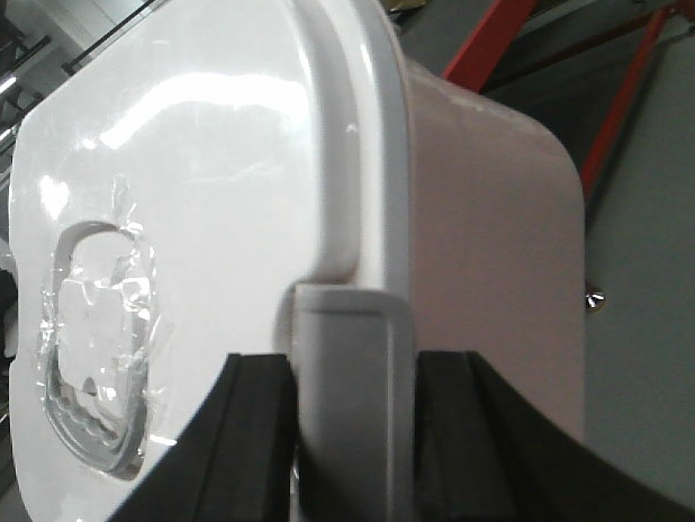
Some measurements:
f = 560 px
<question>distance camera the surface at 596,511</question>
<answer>I'd say 2.5 inches.</answer>
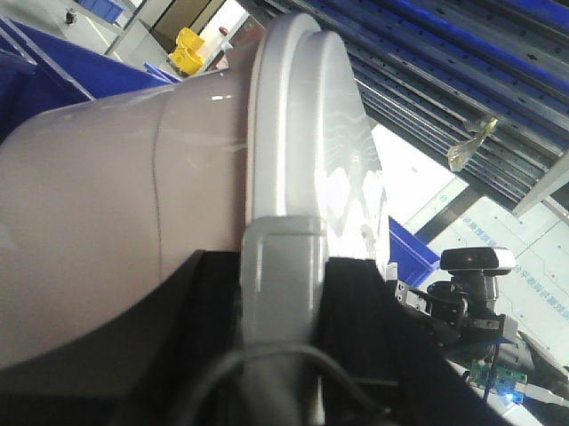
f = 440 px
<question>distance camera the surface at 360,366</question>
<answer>I'd say 3.0 inches.</answer>
